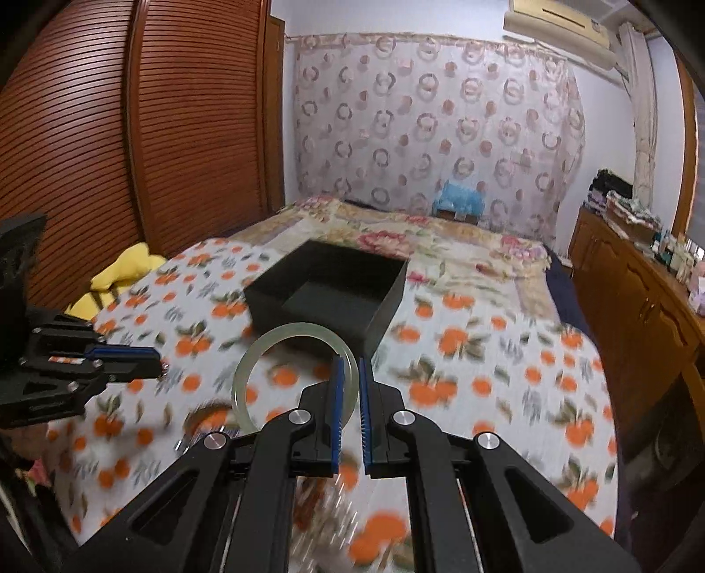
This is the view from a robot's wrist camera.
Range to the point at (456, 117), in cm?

152.3 centimetres.

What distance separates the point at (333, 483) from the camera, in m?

0.150 metres.

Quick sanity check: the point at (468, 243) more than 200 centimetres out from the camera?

No.

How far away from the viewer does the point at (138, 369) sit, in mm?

135 millimetres.

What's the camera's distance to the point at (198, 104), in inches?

29.0 inches.

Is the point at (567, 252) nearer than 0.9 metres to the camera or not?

No.

